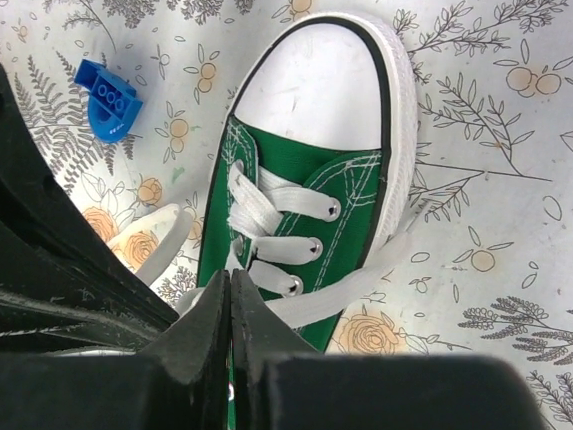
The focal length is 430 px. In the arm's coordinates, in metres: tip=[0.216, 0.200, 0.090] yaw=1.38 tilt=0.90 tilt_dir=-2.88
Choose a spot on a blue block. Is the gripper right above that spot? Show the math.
Blue block: pixel (113, 101)
Where the gripper would land: (264, 266)
Error right in the image ≈ -0.114 m
Error up in the image ≈ 0.081 m
Image right, in the arm's axes = (cos(yaw), sin(yaw)) = (cos(1.38), sin(1.38)) = (0.190, 0.982)
Image up, in the arm's axes = (-sin(yaw), cos(yaw)) = (-0.982, 0.190)
Move = error right × image right + error up × image up = -0.114 × (0.190, 0.982) + 0.081 × (-0.982, 0.190) = (-0.101, -0.097) m
Target = tip + move = (0.216, 0.200) + (-0.101, -0.097) = (0.115, 0.103) m
Distance to move = √((-0.101)² + (-0.097)²) = 0.140 m
Lined up (within 0.02 m)? 0.140 ≥ 0.02, so no
